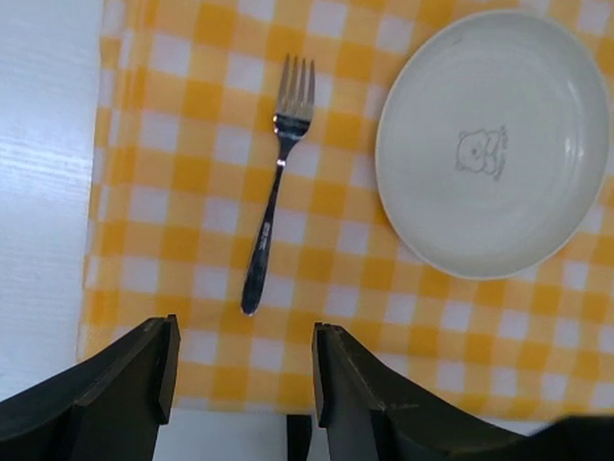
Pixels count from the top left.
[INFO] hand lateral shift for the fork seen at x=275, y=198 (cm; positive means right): 1.3
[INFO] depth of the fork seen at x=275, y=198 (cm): 37.9
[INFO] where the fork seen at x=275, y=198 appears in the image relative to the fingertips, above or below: above
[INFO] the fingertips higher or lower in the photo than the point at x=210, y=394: higher
